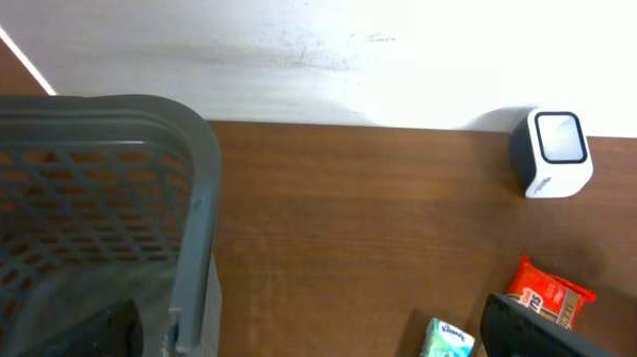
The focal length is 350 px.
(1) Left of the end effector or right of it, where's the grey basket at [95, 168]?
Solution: Looks like left.
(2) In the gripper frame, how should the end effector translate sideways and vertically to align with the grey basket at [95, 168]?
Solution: You'd move 179 mm left and 34 mm down.
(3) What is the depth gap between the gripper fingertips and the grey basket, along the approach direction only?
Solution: The grey basket: 191 mm.
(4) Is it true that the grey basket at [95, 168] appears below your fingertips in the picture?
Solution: No.
